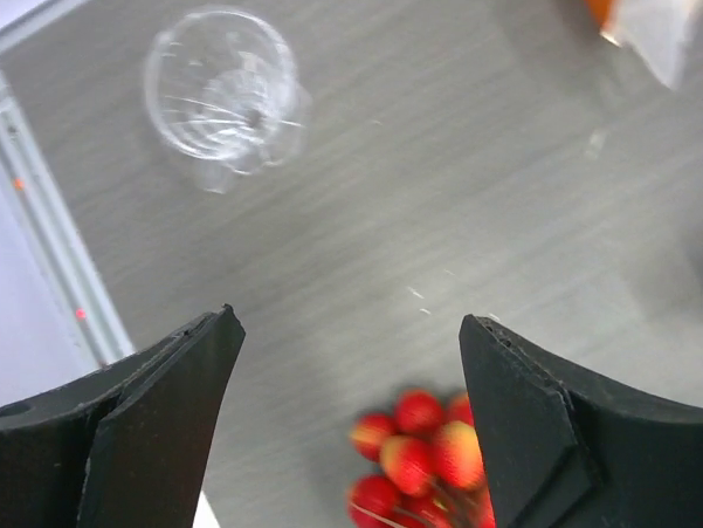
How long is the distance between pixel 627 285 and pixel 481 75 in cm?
20.6

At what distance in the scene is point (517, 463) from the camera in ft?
0.327

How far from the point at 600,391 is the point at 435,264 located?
0.976ft

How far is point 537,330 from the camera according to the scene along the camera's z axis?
36.6 cm

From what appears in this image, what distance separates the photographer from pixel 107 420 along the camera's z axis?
0.074 metres

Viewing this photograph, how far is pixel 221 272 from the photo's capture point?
39.7cm

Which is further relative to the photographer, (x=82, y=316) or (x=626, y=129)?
(x=82, y=316)

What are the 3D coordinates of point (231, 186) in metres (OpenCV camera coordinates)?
(-0.104, -0.066, 0.397)

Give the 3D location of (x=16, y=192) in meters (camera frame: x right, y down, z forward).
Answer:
(-0.316, -0.067, 0.434)

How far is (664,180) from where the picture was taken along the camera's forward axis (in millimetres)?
357

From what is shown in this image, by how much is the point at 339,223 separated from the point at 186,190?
0.138 m

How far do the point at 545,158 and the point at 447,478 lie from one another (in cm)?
25.4

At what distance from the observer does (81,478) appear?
0.067 meters

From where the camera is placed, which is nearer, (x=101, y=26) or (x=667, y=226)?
(x=667, y=226)

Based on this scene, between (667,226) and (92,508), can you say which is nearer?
(92,508)

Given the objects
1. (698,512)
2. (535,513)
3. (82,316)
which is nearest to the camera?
(698,512)

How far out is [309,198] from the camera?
1.277 ft

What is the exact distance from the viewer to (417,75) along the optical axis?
381 mm

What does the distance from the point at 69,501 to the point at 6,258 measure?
44.6cm

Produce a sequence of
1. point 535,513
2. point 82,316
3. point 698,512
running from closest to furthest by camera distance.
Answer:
point 698,512 < point 535,513 < point 82,316

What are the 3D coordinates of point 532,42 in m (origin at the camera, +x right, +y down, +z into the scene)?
(0.148, -0.180, 0.370)

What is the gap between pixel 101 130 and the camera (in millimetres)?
413

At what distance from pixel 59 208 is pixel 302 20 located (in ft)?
0.902
